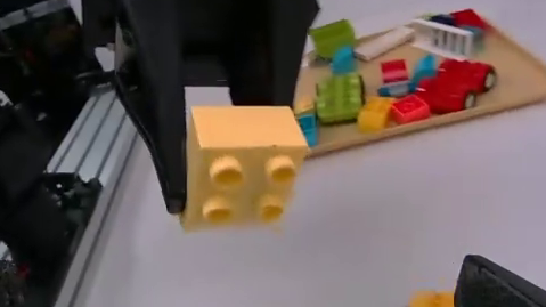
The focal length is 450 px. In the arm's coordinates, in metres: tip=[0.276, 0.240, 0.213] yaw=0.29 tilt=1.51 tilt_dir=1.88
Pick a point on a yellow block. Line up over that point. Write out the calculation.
Yellow block: at (246, 143)
Going straight down, the gripper lands: below the picture
Offset right in the picture ≈ 0.005 m
Offset up in the picture ≈ 0.039 m
Picture right, in the arm's axes = (cos(yaw), sin(yaw)) = (cos(0.29), sin(0.29)) = (0.958, 0.286)
Picture up, in the arm's axes = (-sin(yaw), cos(yaw)) = (-0.286, 0.958)
Move = offset right · picture right + offset up · picture up = 0.005 · (0.958, 0.286) + 0.039 · (-0.286, 0.958) = (-0.006, 0.039) m
Goal = tip + move = (0.276, 0.240) + (-0.006, 0.039) = (0.270, 0.279) m
Distance to move = √((-0.006)² + 0.039²) = 0.039 m
Lined up before moving (within 0.02 m)? 0.039 ≥ 0.02, so no
